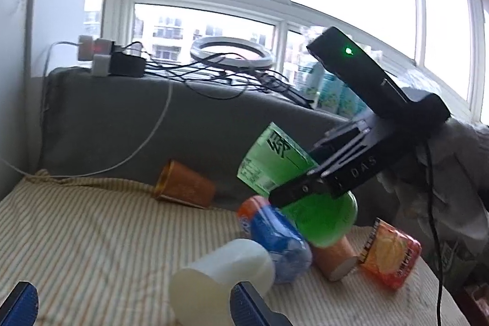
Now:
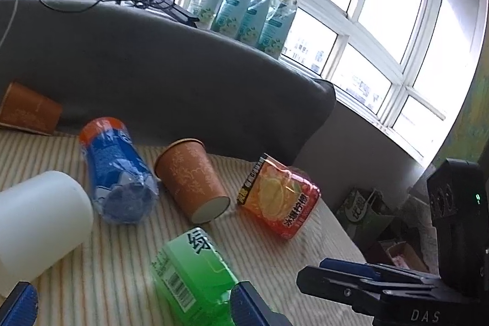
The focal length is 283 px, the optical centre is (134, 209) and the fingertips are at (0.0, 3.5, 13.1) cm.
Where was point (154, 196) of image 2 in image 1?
[309, 259]
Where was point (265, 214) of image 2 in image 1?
[380, 269]
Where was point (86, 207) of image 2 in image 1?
[271, 267]
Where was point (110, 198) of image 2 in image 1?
[280, 260]
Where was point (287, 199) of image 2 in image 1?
[397, 255]
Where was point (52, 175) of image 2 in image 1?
[245, 241]
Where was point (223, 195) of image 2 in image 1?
[354, 256]
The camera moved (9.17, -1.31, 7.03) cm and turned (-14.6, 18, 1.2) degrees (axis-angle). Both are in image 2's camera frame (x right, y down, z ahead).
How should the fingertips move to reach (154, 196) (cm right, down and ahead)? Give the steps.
Match in image 1: (309, 259)
Lens distortion: too large to triangulate
Estimated depth ≈ 28.0 cm
Right of the camera = (x − centre x) × depth / focal length = (154 − 134) × 28.0 / 283 = 2.0 cm
Down from the camera = (y − centre y) × depth / focal length = (196 − 209) × 28.0 / 283 = -1.3 cm
From the fingertips = (right, down, depth) − fingertips = (2.0, -1.3, 28.0) − (0.0, 3.5, 13.1) = (2.0, -4.8, 14.9) cm
If I closed now, would that point be between the fingertips? no
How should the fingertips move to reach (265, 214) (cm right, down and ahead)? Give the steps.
Match in image 1: (380, 269)
Lens distortion: too large to triangulate
Estimated depth ≈ 33.3 cm
Right of the camera ≈ 16.7 cm
Down from the camera ≈ 0.7 cm
From the fingertips = (right, down, depth) − fingertips = (16.7, 0.7, 33.3) − (0.0, 3.5, 13.1) = (16.7, -2.8, 20.2) cm
If I closed now, would that point be between the fingertips? no
